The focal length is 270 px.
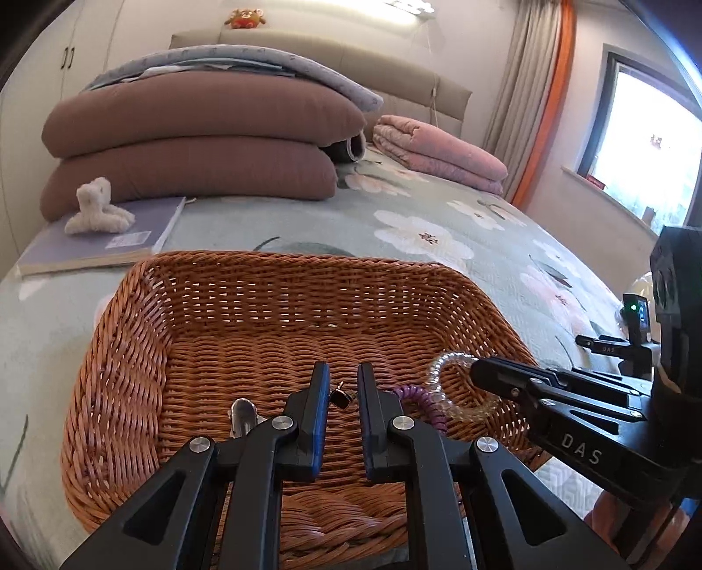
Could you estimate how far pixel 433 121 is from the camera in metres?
1.415

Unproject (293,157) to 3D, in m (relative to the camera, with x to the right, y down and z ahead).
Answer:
(-0.092, -0.250, 0.422)

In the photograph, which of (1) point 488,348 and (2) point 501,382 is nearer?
(2) point 501,382

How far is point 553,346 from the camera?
300 millimetres

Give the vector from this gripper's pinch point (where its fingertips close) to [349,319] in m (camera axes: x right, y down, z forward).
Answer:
(0.003, -0.018, 0.094)

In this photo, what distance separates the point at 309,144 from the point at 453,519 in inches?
21.05

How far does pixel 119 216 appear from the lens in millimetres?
253

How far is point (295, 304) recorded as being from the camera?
20.7 centimetres

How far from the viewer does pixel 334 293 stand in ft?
0.701

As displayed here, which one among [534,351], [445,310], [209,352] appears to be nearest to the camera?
[209,352]

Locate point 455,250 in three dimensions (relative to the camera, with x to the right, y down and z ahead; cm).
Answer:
(19.5, -8.9, 45.1)

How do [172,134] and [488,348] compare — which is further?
[172,134]

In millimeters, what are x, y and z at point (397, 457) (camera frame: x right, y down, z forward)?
(14, 45, 67)

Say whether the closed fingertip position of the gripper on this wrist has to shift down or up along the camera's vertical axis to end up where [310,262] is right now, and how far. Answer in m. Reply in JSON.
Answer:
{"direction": "up", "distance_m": 0.063}

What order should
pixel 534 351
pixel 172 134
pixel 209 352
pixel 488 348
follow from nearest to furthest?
pixel 209 352 → pixel 488 348 → pixel 534 351 → pixel 172 134

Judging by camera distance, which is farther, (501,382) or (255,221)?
(255,221)

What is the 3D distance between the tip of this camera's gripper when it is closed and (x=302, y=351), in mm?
74

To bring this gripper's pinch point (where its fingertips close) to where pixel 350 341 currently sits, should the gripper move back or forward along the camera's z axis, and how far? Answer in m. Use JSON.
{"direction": "forward", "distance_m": 0.088}

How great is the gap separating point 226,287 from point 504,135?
7.482 feet

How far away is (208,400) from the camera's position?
14.9 centimetres

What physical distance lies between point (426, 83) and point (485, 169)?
755mm

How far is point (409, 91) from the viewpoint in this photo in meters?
1.256

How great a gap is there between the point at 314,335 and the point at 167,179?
0.369 m

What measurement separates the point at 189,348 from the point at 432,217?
54.6cm

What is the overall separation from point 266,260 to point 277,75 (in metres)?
0.429

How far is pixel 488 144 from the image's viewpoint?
1.720 meters

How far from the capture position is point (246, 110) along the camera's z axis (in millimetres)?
339
